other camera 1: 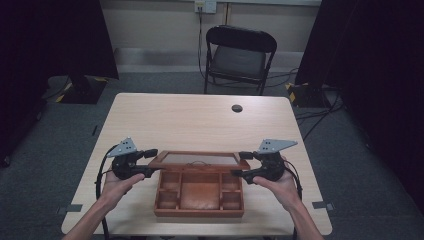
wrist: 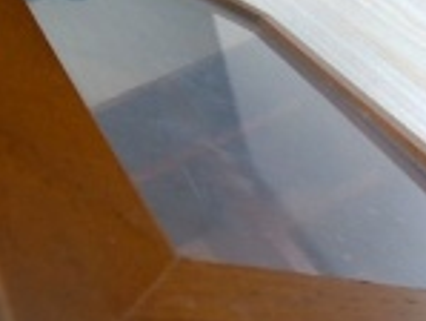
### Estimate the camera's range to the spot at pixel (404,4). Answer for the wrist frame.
Roughly 44.2 centimetres

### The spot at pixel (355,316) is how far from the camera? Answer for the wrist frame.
Roughly 8.0 centimetres

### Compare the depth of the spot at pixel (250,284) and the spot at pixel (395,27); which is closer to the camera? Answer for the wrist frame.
The spot at pixel (250,284)

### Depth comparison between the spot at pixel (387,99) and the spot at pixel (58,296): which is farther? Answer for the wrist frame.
The spot at pixel (387,99)

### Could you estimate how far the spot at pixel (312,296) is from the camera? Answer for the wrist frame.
Roughly 8.0 centimetres

